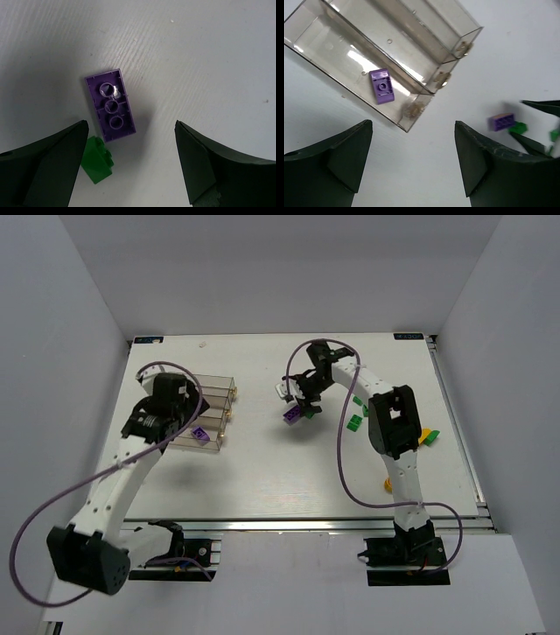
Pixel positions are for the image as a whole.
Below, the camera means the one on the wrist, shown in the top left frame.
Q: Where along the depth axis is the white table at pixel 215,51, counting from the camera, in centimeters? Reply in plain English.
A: Looks like 19.7 centimetres.
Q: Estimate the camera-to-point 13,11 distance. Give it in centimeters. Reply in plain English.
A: It's about 13.7 centimetres away.
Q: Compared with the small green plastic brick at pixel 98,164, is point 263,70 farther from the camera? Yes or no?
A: Yes
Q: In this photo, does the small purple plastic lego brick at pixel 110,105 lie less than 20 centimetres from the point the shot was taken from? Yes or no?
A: Yes
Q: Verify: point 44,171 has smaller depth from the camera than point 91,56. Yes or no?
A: Yes
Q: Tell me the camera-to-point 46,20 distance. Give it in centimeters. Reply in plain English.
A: Somewhere near 14.4 centimetres.
